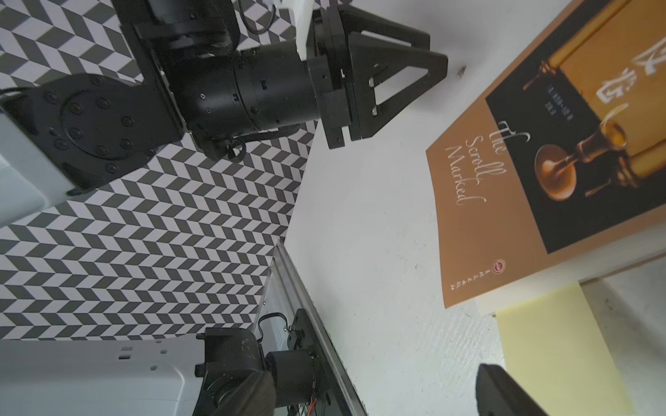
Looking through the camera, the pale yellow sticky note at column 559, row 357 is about 0.14 m away.
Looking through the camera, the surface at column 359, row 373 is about 0.30 m away.
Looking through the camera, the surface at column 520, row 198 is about 0.16 m away.
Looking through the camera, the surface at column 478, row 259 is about 0.18 m away.
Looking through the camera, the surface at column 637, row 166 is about 0.12 m away.
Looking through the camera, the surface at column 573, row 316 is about 0.14 m away.
